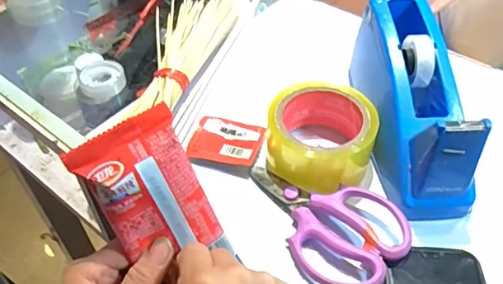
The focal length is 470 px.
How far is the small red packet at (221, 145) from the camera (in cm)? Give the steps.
Edge pixels: (192, 136), (261, 148)
True span ~ 7.2 cm
Span in pixels = sqrt((261 - 192)**2 + (148 - 136)**2) = 70 px
Distance = focal length * true span / span in pixels = 470 * 7.2 / 70 = 48.3 cm
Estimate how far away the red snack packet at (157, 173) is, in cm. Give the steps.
Edge pixels: (157, 103), (233, 253)
True span ~ 9.9 cm
Span in pixels = sqrt((233 - 157)**2 + (253 - 103)**2) = 168 px
Distance = focal length * true span / span in pixels = 470 * 9.9 / 168 = 27.7 cm
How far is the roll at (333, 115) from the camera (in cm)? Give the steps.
Edge pixels: (266, 136), (376, 136)
True span ~ 10.5 cm
Span in pixels = 376 - 266 = 110 px
Distance = focal length * true span / span in pixels = 470 * 10.5 / 110 = 44.9 cm
